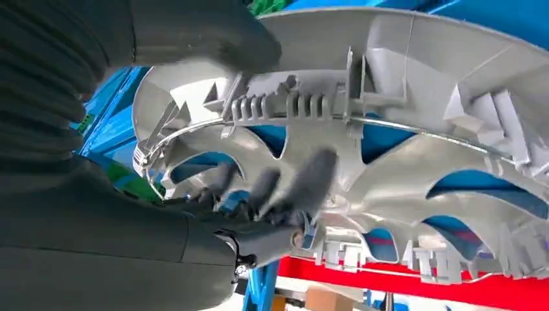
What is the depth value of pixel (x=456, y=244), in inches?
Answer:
roughly 11.0 in
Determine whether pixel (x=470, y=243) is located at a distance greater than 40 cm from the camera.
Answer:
no
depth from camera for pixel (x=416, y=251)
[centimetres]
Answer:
roughly 32.6 cm
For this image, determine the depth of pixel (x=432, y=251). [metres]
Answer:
roughly 0.312 m
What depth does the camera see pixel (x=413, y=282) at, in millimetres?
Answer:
roughly 431 mm
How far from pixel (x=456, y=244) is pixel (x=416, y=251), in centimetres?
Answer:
roughly 5.4 cm
